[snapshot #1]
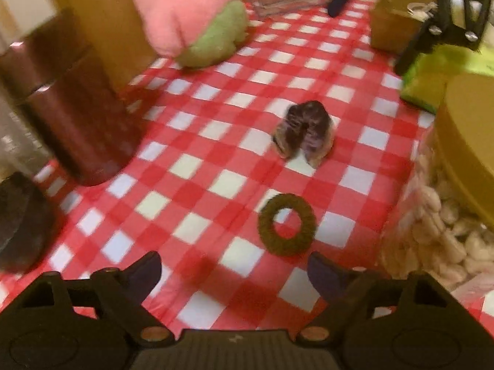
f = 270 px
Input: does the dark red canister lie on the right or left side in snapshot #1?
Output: Left.
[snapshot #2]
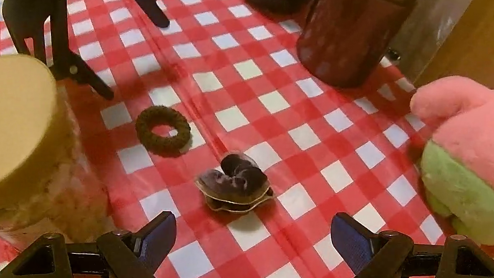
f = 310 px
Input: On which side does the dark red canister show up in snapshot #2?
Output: Right.
